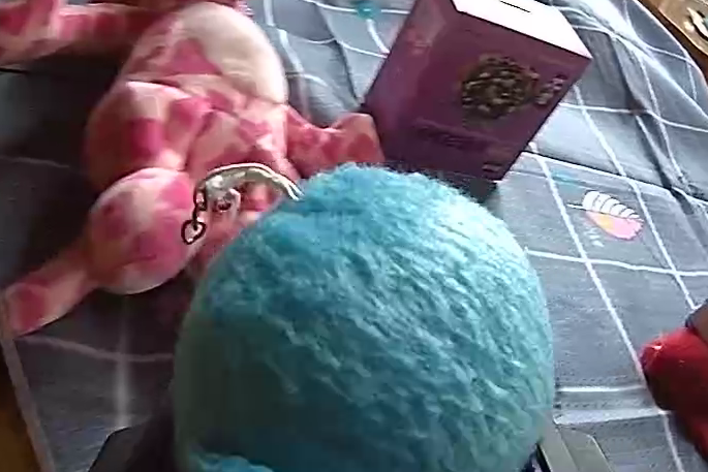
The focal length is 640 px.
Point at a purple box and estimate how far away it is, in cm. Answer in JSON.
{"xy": [484, 60], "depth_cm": 36.2}
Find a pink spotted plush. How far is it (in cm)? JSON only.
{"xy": [196, 97], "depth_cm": 25.0}
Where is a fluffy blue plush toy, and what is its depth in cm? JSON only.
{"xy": [363, 386], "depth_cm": 7.3}
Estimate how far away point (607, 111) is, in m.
0.605
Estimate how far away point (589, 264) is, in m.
0.423
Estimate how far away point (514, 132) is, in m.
0.409
